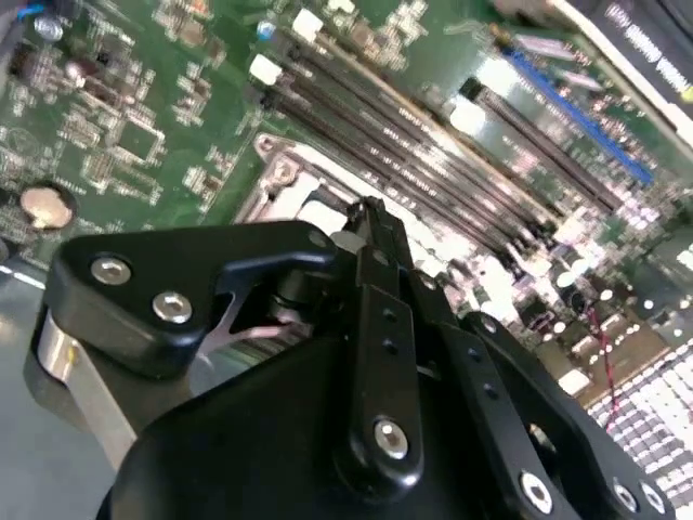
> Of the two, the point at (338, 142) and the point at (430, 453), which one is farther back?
point at (338, 142)
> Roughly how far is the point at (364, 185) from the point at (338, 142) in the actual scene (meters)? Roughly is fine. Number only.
0.02
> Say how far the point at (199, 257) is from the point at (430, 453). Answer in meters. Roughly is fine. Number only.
0.06
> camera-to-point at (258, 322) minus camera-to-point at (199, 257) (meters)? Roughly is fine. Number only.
0.02
